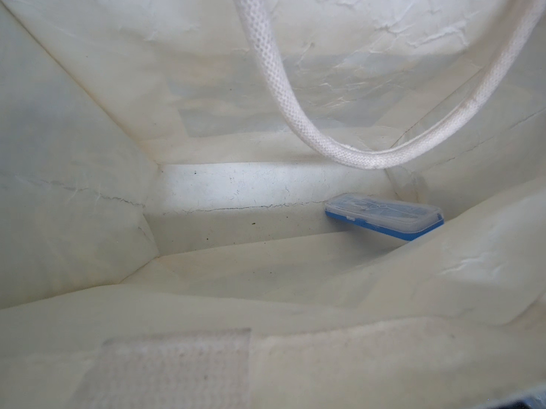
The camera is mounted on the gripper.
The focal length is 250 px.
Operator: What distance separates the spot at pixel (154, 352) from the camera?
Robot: About 66 millimetres.
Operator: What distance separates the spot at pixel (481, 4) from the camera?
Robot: About 130 millimetres.
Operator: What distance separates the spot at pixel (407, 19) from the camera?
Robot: About 128 millimetres.
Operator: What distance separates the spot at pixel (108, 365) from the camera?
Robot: About 70 millimetres.
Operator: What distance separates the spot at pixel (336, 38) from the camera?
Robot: About 133 millimetres.
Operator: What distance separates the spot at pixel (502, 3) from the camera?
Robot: About 131 millimetres.
